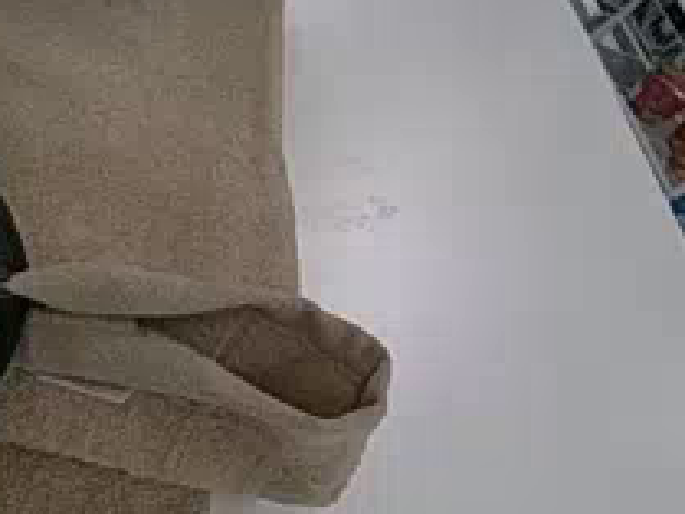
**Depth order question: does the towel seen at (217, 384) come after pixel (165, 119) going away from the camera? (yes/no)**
No.

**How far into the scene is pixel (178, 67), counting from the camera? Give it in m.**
Depth: 0.333 m.

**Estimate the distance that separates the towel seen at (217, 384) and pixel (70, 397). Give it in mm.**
51 mm

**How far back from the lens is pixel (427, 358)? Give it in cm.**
About 34.8 cm from the camera.

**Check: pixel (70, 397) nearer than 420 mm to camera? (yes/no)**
Yes.

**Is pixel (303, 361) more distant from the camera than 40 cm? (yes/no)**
No.

